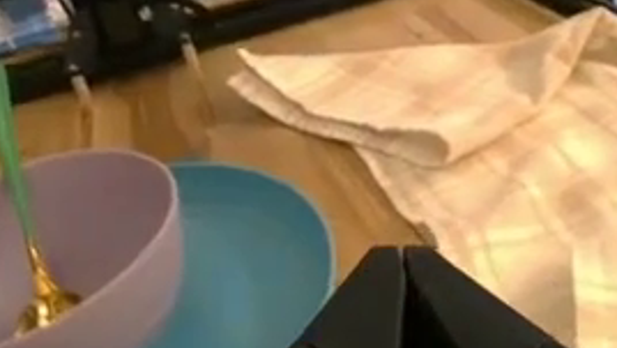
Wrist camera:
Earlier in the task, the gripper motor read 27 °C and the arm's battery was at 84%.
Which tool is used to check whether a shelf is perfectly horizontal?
A spirit level
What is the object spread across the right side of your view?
It is a pale, checked cloth, partly folded over.
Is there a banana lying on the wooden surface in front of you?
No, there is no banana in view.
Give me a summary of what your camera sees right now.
I see a wooden surface with a pale purple bowl on the left, holding a gold utensil with a green handle, and a blue plate beside it. A pale checked cloth is spread out on the right with part of it folded over. Dark gripper parts show at the bottom edge, and there are dark objects along the top.
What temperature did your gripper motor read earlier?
The gripper motor read 27 °C.
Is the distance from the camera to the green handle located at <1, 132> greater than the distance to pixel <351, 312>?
yes
